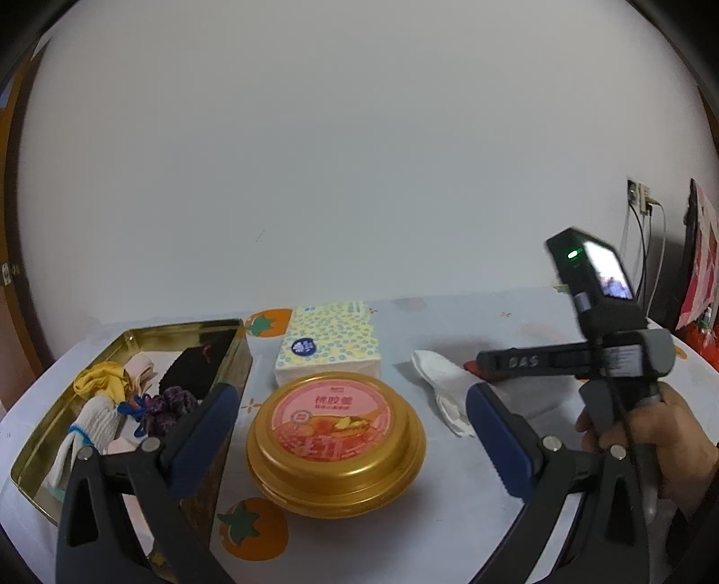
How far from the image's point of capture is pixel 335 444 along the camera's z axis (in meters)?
0.14

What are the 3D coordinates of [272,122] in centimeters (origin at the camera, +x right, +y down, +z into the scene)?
(-12.1, -28.3, 33.8)

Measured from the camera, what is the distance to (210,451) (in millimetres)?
75

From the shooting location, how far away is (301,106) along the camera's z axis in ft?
1.08

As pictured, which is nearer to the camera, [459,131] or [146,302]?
[459,131]

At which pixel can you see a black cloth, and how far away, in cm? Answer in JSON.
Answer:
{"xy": [193, 368], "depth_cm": 25.1}

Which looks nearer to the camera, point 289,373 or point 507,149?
point 289,373

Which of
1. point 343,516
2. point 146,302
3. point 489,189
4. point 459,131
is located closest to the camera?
point 343,516

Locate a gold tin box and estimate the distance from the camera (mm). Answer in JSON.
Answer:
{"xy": [234, 354], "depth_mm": 250}

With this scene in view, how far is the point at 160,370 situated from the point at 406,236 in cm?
40.8

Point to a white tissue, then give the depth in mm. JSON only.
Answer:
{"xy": [443, 382], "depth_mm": 226}

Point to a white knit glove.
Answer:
[91, 426]

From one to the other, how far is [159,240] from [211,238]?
0.362 ft

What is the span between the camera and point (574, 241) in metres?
0.13

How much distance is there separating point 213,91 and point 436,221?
437mm

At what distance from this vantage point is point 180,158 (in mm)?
342

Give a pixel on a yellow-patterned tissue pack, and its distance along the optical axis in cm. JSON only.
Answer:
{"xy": [330, 341], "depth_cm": 24.5}

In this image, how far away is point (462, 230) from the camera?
0.43m

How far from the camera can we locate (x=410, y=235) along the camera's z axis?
0.43m

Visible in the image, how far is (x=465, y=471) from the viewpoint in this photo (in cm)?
16.0

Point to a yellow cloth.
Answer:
[100, 382]

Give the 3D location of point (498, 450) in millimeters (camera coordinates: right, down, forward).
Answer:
(49, 47, 73)

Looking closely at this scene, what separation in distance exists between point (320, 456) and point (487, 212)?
0.45 metres
